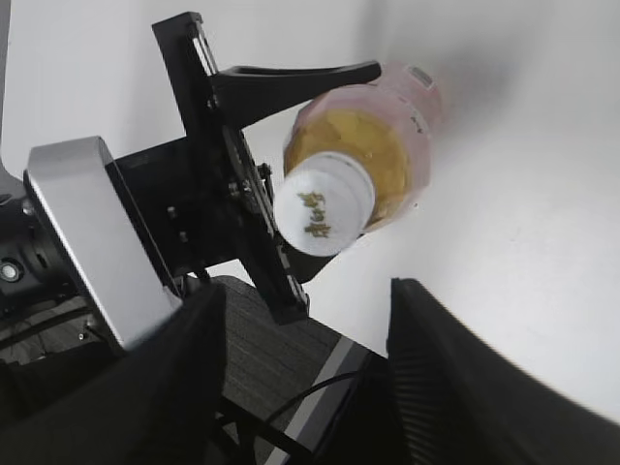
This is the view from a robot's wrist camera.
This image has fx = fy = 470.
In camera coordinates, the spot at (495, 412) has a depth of 6.6 cm.
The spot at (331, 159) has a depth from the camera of 17.3 cm.
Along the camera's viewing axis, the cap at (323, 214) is 16.7 cm out.
